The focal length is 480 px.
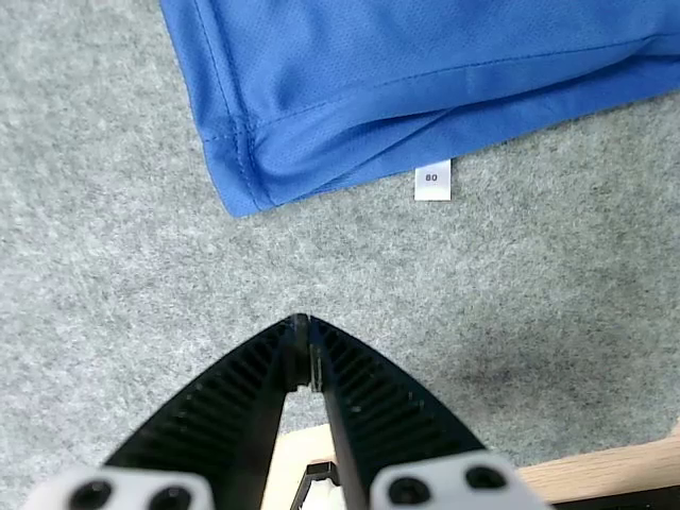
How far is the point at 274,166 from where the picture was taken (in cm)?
18.3

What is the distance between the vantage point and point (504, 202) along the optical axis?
0.652ft

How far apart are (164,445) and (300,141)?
0.411 feet

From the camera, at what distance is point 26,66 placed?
7.33 inches

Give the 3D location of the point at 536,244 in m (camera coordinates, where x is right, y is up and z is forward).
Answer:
(0.088, 0.002, 0.204)

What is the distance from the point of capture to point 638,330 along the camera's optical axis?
0.22 metres

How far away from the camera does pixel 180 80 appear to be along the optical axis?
187mm

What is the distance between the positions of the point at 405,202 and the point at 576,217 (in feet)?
0.23

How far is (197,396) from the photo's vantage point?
97mm

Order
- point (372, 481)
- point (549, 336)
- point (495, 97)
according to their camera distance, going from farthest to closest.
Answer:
point (549, 336) → point (495, 97) → point (372, 481)

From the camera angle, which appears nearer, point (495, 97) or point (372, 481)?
point (372, 481)

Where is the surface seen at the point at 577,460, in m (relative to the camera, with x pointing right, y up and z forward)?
(0.125, -0.105, 0.243)

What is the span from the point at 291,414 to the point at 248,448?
15.5cm

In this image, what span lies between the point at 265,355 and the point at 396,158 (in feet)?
0.34

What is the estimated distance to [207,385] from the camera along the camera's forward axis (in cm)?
10.1

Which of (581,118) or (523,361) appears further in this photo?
(523,361)

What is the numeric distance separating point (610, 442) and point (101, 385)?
0.821 feet

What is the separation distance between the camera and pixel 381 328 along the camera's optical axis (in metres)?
0.22

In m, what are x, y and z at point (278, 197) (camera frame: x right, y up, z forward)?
(-0.019, 0.021, 0.189)

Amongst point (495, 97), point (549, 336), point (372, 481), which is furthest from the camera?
point (549, 336)

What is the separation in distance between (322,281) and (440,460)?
137 mm

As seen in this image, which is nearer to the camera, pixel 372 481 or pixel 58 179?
pixel 372 481

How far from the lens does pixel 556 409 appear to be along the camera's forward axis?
9.13 inches
